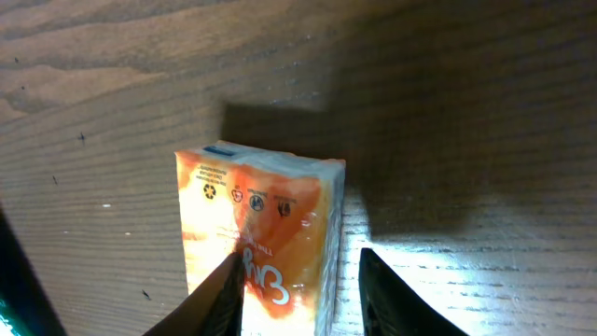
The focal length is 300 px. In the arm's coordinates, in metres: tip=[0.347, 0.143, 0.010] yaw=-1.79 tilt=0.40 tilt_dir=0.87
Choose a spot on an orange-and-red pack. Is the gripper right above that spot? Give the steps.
Orange-and-red pack: pixel (259, 195)
Where the gripper would land: (295, 277)
Error right in the image ~ -0.007 m
Error up in the image ~ 0.029 m
Image right, in the arm's axes = (cos(yaw), sin(yaw)) = (cos(-1.79), sin(-1.79)) = (-0.217, -0.976)
Image up, in the arm's axes = (-sin(yaw), cos(yaw)) = (0.976, -0.217)
Move = error right * image right + error up * image up = -0.007 * (-0.217, -0.976) + 0.029 * (0.976, -0.217) = (0.030, 0.001) m
Target = tip + move = (0.347, 0.143) + (0.030, 0.001) = (0.377, 0.144) m
Length of the move = sqrt(0.030**2 + 0.001**2) = 0.030 m
Lined up (within 0.02 m)? 0.030 >= 0.02, so no
